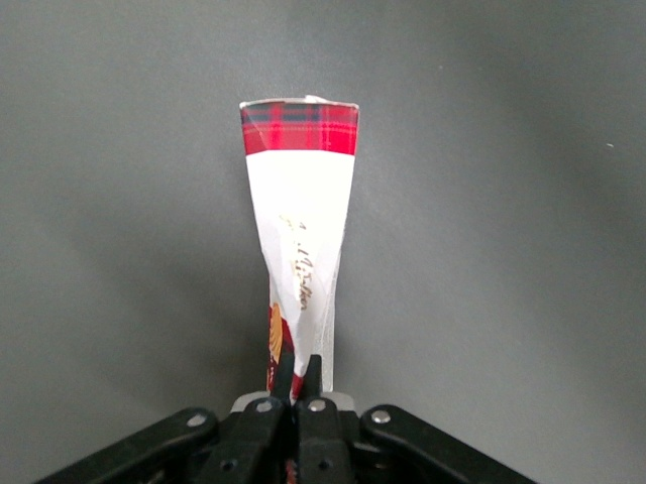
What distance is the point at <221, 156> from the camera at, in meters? It's about 0.240 m away.
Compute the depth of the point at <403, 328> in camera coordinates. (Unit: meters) It's roughly 0.260 m from the lens.
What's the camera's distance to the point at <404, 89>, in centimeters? 24.6 cm from the camera.
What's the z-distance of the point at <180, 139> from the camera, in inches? That's 9.3 in.
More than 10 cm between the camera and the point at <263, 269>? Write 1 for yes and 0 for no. 1
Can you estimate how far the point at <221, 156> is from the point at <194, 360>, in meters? Just about 0.130 m.
